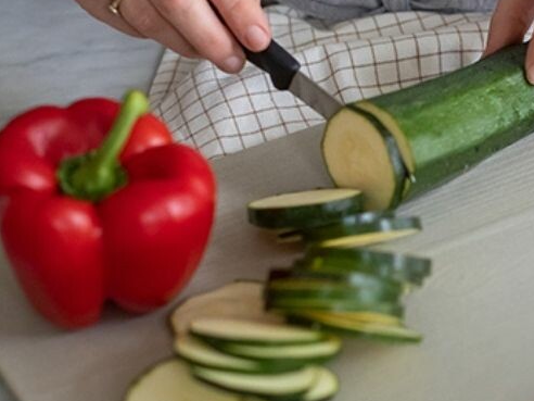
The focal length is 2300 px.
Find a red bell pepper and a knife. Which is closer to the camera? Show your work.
Red bell pepper: pixel (99, 209), depth ≈ 100.0 cm
Knife: pixel (293, 78), depth ≈ 112.7 cm
Depths: 100.0 < 112.7
Answer: red bell pepper
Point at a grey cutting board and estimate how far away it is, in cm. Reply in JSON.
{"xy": [485, 313], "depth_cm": 101.4}
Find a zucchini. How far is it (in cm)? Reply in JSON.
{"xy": [437, 128], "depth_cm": 108.7}
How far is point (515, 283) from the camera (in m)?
1.034
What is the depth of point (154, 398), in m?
0.958
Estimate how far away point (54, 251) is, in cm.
98.0
